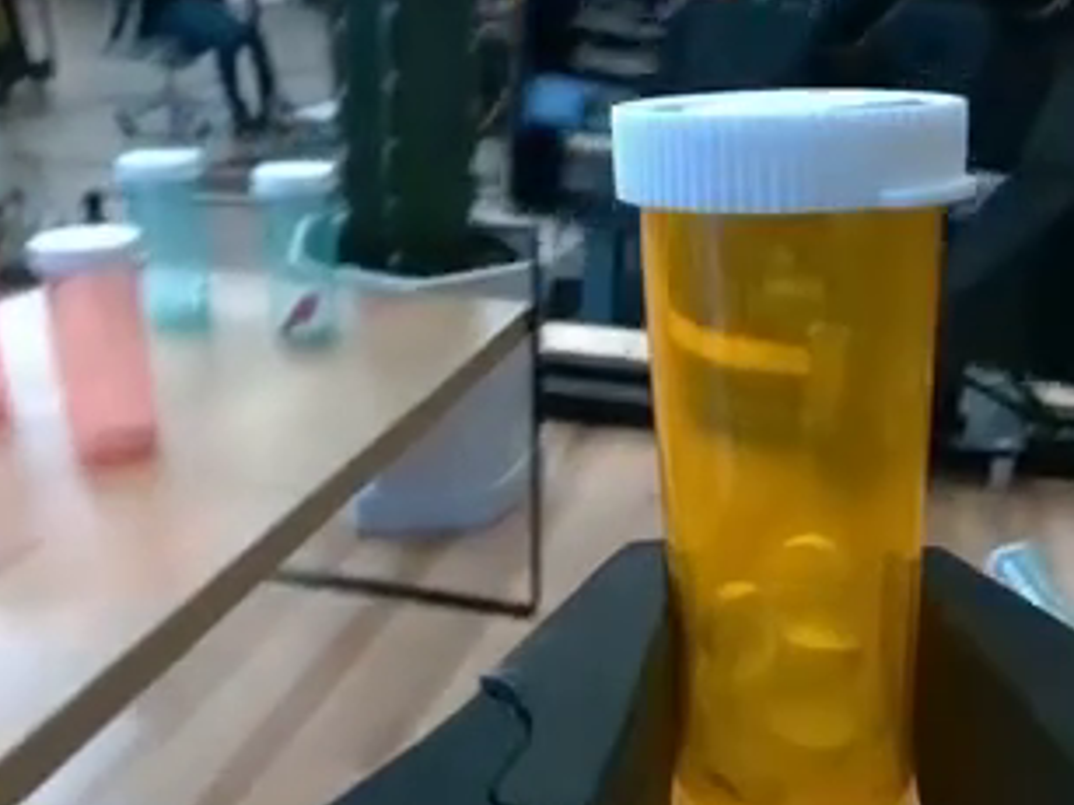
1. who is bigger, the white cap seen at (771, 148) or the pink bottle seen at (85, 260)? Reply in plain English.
When sizing up the white cap seen at (771, 148) and the pink bottle seen at (85, 260), the larger one is the pink bottle.
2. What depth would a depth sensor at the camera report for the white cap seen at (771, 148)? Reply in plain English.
From the viewpoint of this photo, the white cap seen at (771, 148) is 7.7 cm away.
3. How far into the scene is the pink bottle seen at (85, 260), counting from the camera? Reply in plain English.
The pink bottle seen at (85, 260) has a depth from the camera of 28.3 cm.
